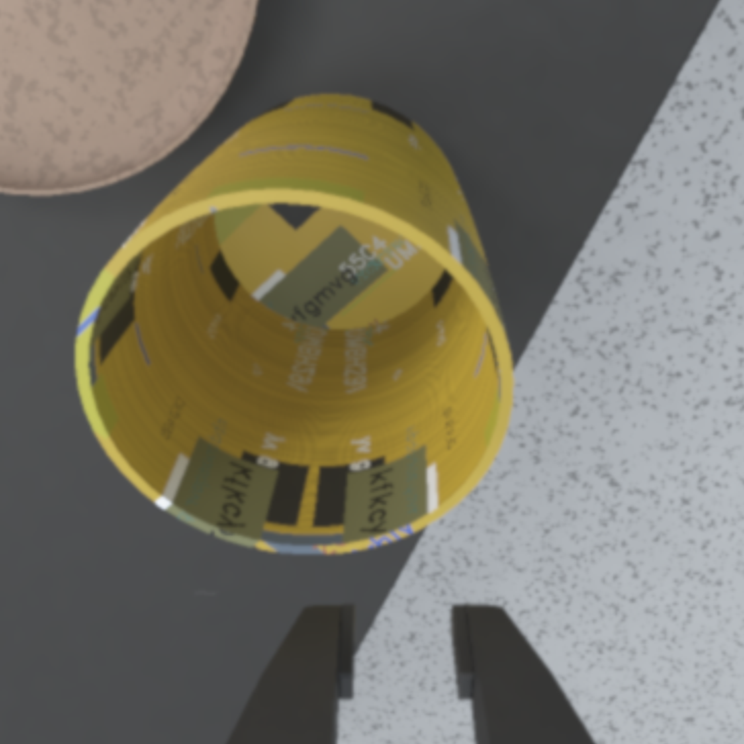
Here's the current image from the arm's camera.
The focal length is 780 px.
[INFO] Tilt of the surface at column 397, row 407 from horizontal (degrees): 87
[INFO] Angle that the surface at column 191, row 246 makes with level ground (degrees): 86
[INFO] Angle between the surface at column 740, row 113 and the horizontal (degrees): 0
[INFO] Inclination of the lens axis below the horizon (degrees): 56
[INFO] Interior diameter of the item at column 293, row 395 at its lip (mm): 82
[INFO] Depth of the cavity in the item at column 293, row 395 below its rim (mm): 88
